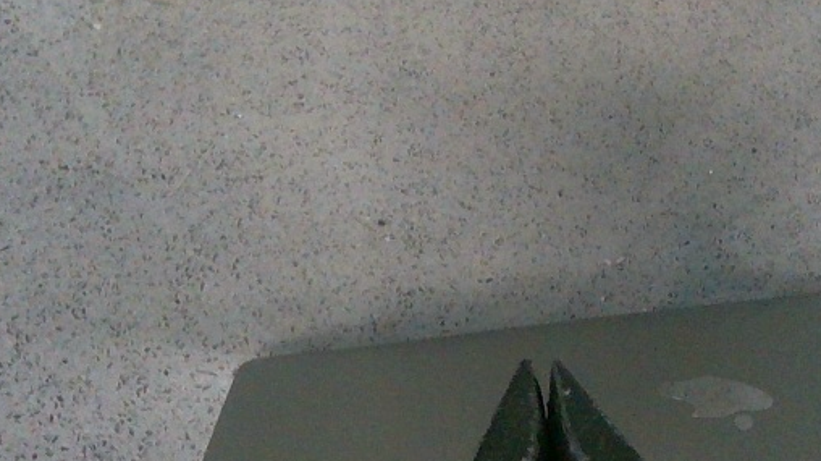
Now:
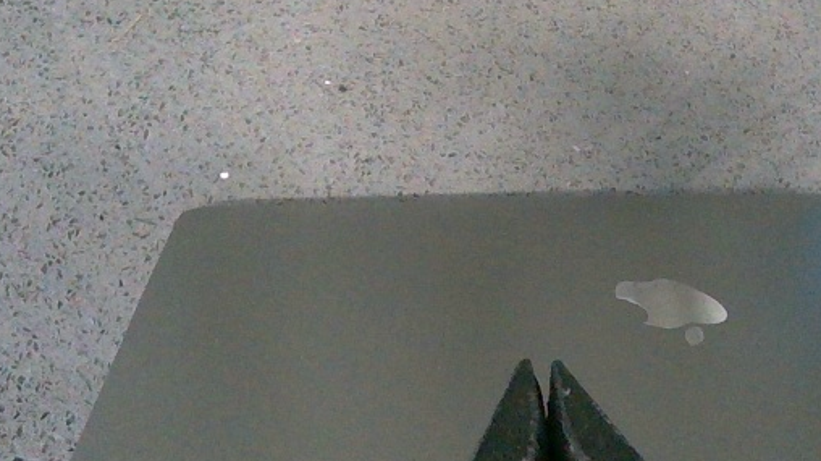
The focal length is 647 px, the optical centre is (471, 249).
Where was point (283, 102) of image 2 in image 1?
[327, 242]
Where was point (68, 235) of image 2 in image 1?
[137, 392]
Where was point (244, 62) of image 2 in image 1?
[288, 205]
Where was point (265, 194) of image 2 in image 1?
[316, 336]
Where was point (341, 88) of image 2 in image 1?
[380, 222]
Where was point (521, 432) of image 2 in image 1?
on the gripper
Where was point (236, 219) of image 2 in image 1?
[291, 366]
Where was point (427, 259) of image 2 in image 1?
[472, 391]
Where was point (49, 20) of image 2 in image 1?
[109, 181]
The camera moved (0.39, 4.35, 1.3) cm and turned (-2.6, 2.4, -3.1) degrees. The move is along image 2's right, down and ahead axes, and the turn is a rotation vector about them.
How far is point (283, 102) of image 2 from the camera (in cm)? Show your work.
In image 1: (327, 242)
Lens distortion: small
Corrected for the turn = (327, 242) rotated by (2.6, -2.4, 3.1) degrees = (299, 204)
Disparity in y = 204 - 102 = 102 px
Pixels from centre = 204 - 249 = -45 px
Depth = (focal length × move down - pixels from centre × move ahead) / disparity = (647 × 4.35 - (-45) × 1.3) / 102 = (2814.45 - (-58.5)) / 102 = 2872.95 / 102 = 28.2 cm
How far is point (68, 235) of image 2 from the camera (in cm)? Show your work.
In image 1: (137, 392)
Lens distortion: small
Corrected for the turn = (137, 392) rotated by (2.6, -2.4, 3.1) degrees = (98, 345)
Disparity in y = 345 - 235 = 110 px
Pixels from centre = 345 - 249 = 96 px
Depth = (focal length × move down - pixels from centre × move ahead) / disparity = (647 × 4.35 - 96 × 1.3) / 110 = (2814.45 - 124.8) / 110 = 2689.65 / 110 = 24.5 cm
